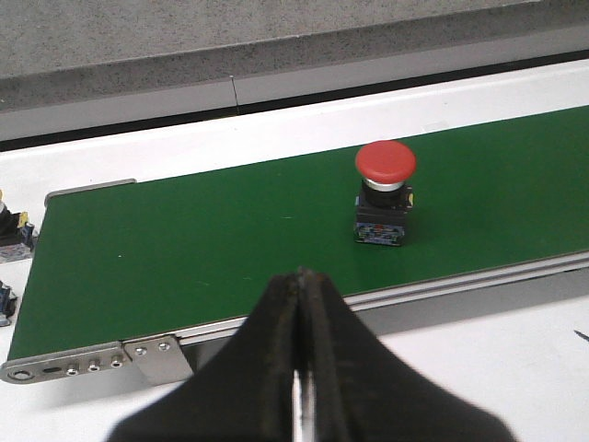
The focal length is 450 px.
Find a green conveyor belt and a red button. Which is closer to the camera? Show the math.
Green conveyor belt: pixel (154, 257), depth: about 34.4 cm
Red button: pixel (385, 161), depth: about 29.4 cm
Compare the depths: 29.4 < 34.4
Closer to the camera: red button
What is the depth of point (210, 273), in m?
0.33
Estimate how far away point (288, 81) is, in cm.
55.3
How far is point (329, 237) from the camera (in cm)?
34.5
